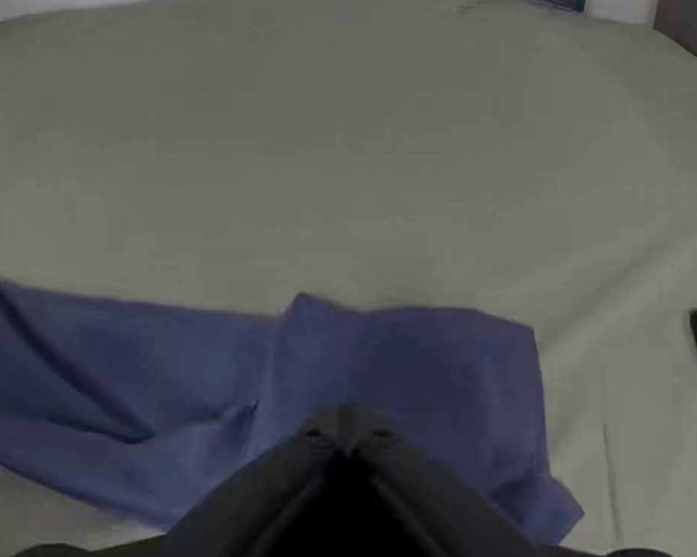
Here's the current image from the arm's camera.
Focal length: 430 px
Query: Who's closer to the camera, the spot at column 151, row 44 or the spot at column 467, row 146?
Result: the spot at column 467, row 146
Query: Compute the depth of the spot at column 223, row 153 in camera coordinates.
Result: 41.2 centimetres
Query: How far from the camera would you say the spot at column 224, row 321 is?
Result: 28.7 centimetres
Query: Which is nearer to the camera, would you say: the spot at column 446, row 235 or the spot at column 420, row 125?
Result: the spot at column 446, row 235
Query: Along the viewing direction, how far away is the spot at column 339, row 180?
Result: 38.6 centimetres
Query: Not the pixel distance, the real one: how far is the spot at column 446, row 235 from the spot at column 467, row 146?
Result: 13.1 centimetres
